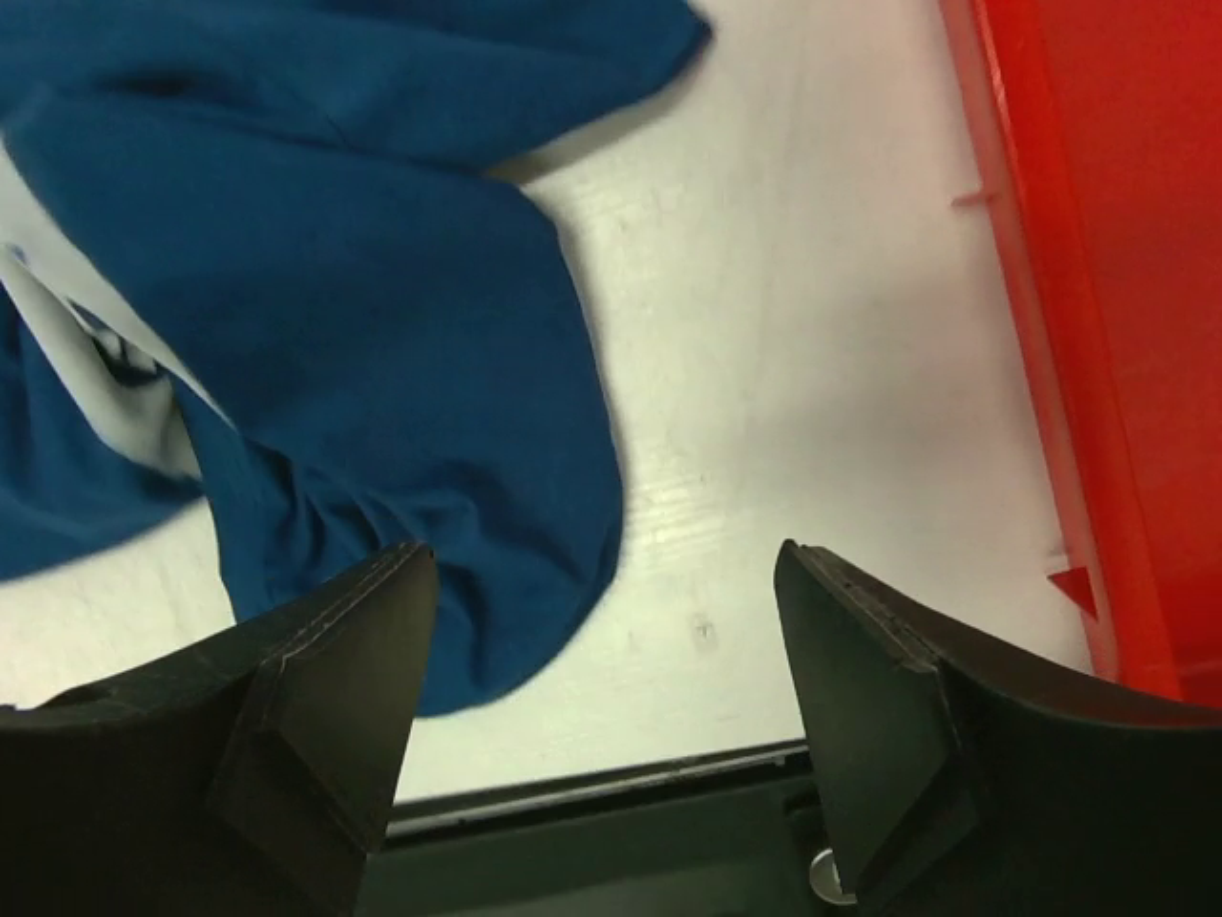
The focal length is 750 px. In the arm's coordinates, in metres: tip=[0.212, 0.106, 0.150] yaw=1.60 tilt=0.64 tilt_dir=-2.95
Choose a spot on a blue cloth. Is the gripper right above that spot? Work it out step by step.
Blue cloth: pixel (329, 319)
Where the gripper would land: (644, 413)
Gap right in the image ≈ -0.105 m
Gap up in the image ≈ 0.038 m
Image right, in the arm's axes = (cos(yaw), sin(yaw)) = (cos(1.60), sin(1.60)) = (-0.029, 1.000)
Image up, in the arm's axes = (-sin(yaw), cos(yaw)) = (-1.000, -0.029)
Move = gap right × image right + gap up × image up = -0.105 × (-0.029, 1.000) + 0.038 × (-1.000, -0.029) = (-0.035, -0.106) m
Goal = tip + move = (0.212, 0.106) + (-0.035, -0.106) = (0.177, 0.000) m
Distance to move = √((-0.035)² + (-0.106)²) = 0.112 m
Lined up (within 0.02 m)? 0.112 ≥ 0.02, so no
